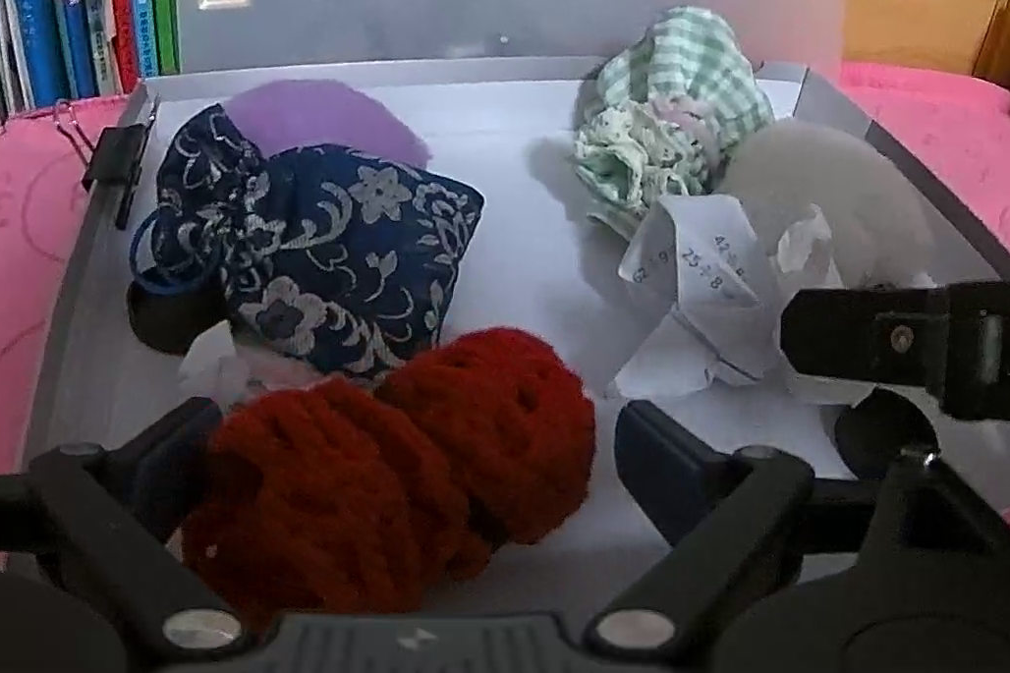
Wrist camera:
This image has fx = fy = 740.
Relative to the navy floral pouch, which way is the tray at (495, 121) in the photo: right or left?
right
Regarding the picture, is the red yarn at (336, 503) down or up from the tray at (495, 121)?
down
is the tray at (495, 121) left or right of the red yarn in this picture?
right
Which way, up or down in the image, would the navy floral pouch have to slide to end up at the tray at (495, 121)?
up
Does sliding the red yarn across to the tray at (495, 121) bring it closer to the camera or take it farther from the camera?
farther
